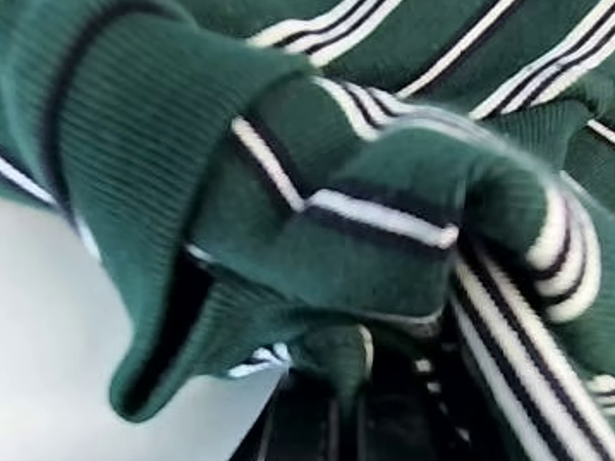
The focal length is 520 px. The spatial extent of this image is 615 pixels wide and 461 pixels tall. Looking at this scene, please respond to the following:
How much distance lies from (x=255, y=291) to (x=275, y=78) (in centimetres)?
2.7

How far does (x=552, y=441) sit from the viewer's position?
5.6 cm

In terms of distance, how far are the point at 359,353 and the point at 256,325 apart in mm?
15

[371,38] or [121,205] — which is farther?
[371,38]

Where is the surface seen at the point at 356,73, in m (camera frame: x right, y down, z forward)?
(0.009, -0.028, 0.098)

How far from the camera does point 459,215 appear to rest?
0.06m

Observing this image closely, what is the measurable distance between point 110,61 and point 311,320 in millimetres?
39

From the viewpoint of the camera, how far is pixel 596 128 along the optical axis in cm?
10.9

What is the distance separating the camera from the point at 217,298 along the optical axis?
71 millimetres

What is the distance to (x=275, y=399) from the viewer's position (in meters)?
0.07

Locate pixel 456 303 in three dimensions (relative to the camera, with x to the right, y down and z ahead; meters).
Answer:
(0.019, 0.009, 0.065)

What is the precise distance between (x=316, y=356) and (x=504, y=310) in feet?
0.08

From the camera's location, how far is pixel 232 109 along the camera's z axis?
0.07m

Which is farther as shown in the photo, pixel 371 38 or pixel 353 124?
pixel 371 38

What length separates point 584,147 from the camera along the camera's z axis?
10.8cm

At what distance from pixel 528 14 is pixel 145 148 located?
7.5 centimetres

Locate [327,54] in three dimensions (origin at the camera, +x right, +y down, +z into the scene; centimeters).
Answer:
(0.4, -3.1, 9.7)

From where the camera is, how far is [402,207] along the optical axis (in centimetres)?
6.0

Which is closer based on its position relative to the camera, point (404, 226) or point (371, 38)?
point (404, 226)

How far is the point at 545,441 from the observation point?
5.7 centimetres
